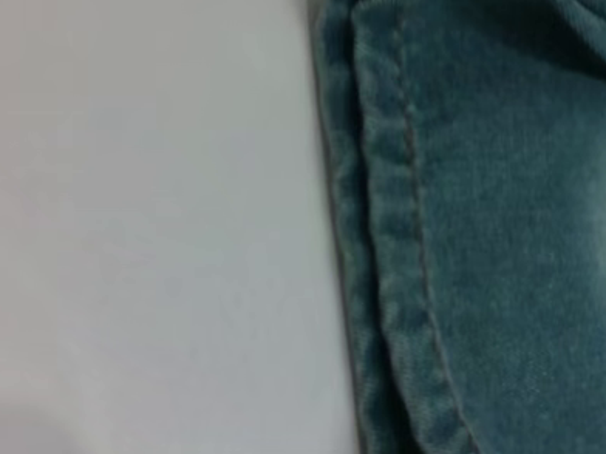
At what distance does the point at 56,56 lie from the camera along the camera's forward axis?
0.169 meters

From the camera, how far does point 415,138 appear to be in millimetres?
213

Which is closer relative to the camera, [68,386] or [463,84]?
[68,386]

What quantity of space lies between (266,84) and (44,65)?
49 mm

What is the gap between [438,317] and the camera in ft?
0.689

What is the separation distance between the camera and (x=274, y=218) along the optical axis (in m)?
0.194

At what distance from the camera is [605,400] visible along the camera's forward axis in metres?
0.244

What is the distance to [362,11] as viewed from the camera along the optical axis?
205 mm

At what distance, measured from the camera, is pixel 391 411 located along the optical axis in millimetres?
201

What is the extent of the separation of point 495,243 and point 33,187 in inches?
4.45

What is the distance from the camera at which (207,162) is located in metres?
0.186

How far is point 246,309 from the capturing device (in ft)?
0.610

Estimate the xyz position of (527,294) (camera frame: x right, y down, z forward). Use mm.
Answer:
(56, 17, 231)

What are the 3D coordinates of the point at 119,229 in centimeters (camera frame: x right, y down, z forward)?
(-3.3, 0.0, 17.1)

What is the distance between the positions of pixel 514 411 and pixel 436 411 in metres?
0.027

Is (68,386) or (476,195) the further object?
(476,195)

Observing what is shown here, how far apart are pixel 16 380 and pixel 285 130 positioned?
0.250 feet

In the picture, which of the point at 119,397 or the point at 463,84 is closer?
the point at 119,397

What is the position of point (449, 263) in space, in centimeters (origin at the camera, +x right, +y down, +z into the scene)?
(3.4, 0.8, 21.5)

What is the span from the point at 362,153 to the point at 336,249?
0.022 metres

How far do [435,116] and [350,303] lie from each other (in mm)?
50
